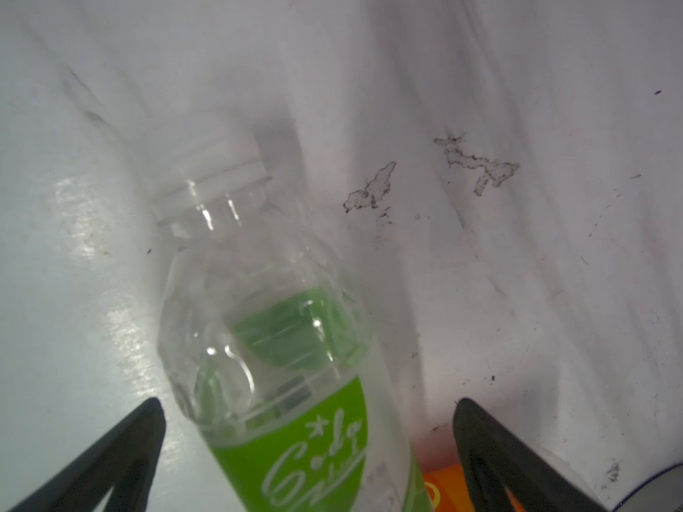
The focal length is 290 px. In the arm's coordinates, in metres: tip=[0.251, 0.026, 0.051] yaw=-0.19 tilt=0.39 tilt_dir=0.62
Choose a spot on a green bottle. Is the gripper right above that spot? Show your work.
Green bottle: at (266, 400)
Where the gripper would land: (312, 415)
Gap right in the picture ≈ -0.017 m
Gap up in the picture ≈ 0.025 m
Picture right, in the arm's axes = (cos(yaw), sin(yaw)) = (cos(-0.19), sin(-0.19)) = (0.982, -0.189)
Picture up, in the arm's axes = (-sin(yaw), cos(yaw)) = (0.189, 0.982)
Move = gap right × picture right + gap up × picture up = -0.017 × (0.982, -0.189) + 0.025 × (0.189, 0.982) = (-0.012, 0.028) m
Goal = tip + move = (0.251, 0.026) + (-0.012, 0.028) = (0.239, 0.054) m
Length of the move = √((-0.012)² + 0.028²) = 0.030 m
Lined up (within 0.02 m)? 0.030 ≥ 0.02, so no
